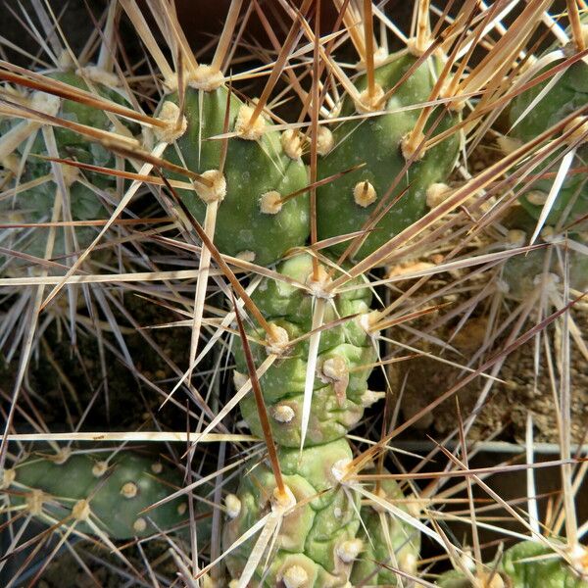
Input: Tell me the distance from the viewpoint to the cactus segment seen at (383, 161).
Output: 15 cm
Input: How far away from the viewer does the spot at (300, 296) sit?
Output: 16 cm
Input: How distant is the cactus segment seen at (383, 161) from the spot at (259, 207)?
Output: 2 cm
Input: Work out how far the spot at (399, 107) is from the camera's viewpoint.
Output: 15 cm
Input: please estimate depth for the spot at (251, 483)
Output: 17 cm
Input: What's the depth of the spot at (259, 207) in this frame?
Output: 15 cm
